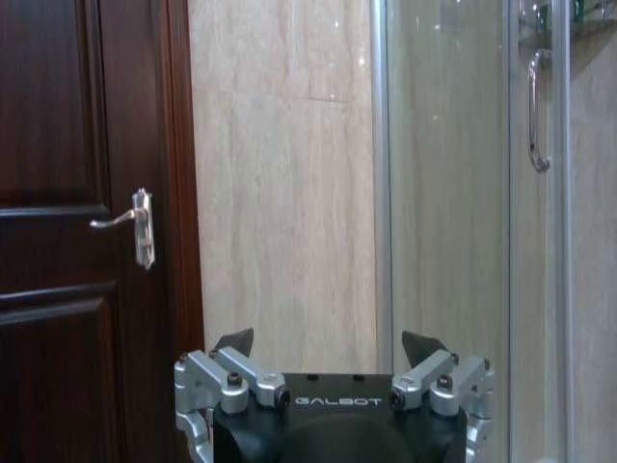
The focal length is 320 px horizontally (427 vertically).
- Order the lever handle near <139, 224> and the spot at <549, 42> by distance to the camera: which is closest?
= spot at <549, 42>
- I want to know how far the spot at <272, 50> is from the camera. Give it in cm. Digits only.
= 77.8
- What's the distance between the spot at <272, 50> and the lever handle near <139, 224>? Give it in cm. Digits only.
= 45.0
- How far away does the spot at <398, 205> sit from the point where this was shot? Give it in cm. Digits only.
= 86.1
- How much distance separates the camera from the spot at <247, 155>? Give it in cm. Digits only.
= 75.7
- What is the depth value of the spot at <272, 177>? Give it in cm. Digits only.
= 78.2
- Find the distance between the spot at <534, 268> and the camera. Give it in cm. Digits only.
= 56.3
